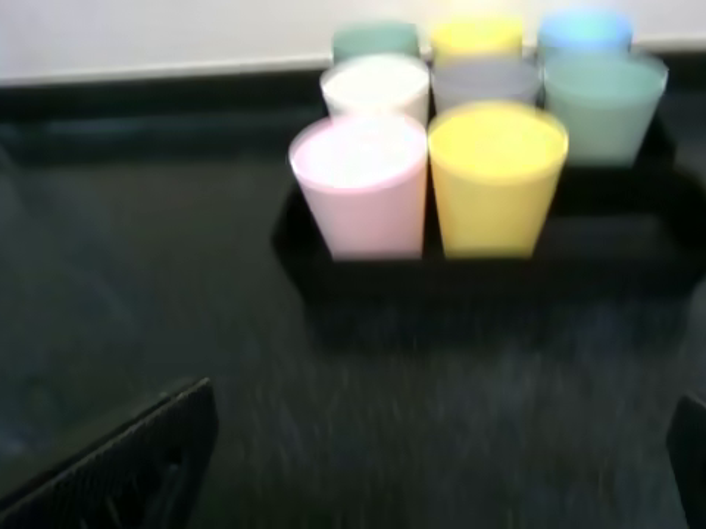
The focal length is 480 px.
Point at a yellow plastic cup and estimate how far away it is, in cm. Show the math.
Position in the image: (497, 141)
Opposite edges: (497, 102), (497, 256)
Apparent size = 256 - 102 = 154 px
True size ≈ 9.2 cm
Distance = focal length · true size / apparent size = 480 · 9.2 / 154 = 28.7 cm
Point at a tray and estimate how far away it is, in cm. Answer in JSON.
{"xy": [636, 237], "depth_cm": 32.1}
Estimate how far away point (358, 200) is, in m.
0.248
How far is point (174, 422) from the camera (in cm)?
8.5
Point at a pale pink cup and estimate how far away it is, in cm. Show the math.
Position in the image: (361, 152)
Opposite edges: (358, 115), (358, 257)
Apparent size = 257 - 115 = 142 px
True size ≈ 8.8 cm
Distance = focal length · true size / apparent size = 480 · 8.8 / 142 = 29.7 cm
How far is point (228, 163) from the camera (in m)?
0.432
